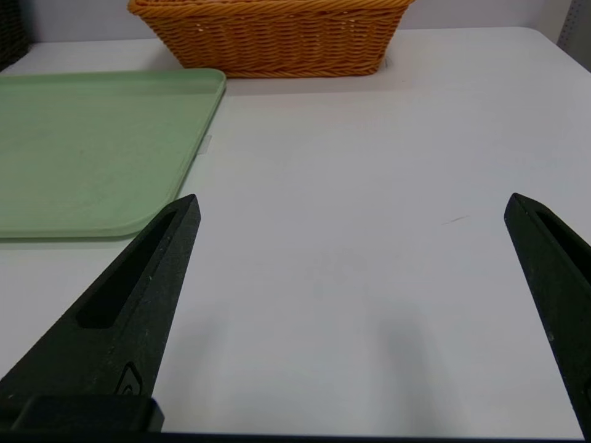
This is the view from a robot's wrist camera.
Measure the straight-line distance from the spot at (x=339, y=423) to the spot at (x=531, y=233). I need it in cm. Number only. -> 11.9
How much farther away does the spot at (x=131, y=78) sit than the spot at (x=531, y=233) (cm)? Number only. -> 37.1
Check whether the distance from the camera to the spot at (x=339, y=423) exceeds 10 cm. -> yes
